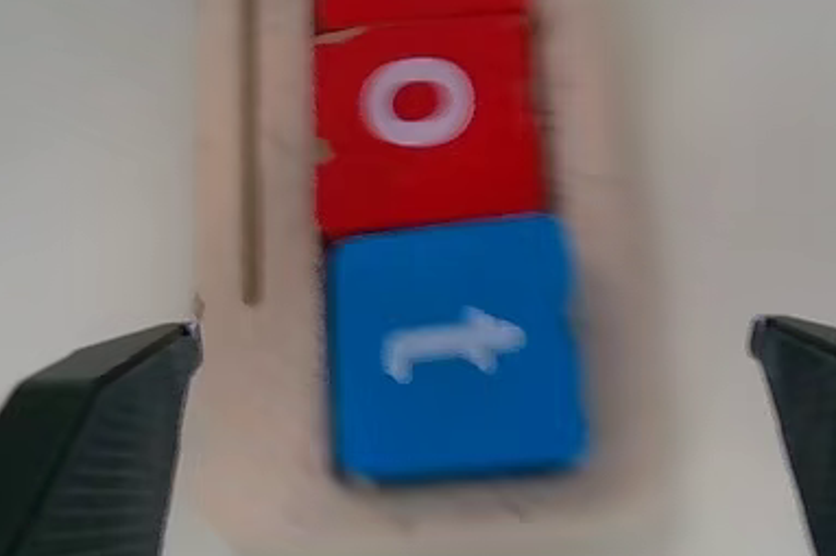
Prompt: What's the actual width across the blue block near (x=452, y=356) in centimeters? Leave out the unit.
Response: 3.2

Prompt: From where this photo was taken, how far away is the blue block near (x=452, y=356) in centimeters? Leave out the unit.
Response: 11.2

